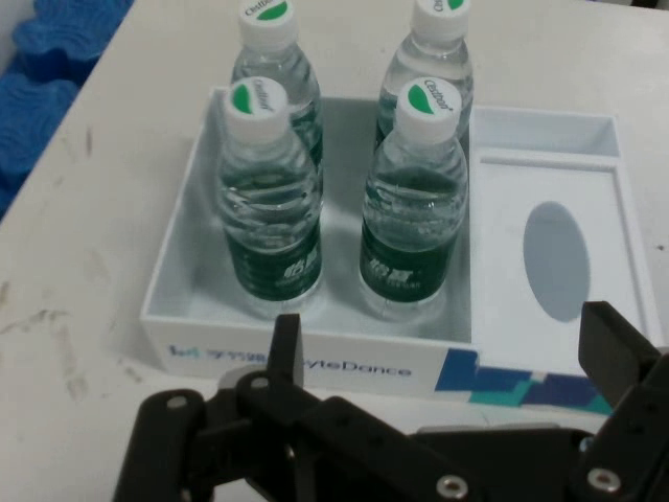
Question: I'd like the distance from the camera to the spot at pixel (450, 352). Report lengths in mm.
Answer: It's 335 mm away.

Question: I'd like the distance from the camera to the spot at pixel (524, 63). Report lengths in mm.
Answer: It's 575 mm away.

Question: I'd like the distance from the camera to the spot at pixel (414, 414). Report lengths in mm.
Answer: It's 377 mm away.

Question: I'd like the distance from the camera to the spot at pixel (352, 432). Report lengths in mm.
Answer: It's 110 mm away.

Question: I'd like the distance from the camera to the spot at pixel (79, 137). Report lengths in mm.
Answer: It's 524 mm away.

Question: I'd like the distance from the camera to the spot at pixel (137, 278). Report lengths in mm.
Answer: It's 439 mm away.

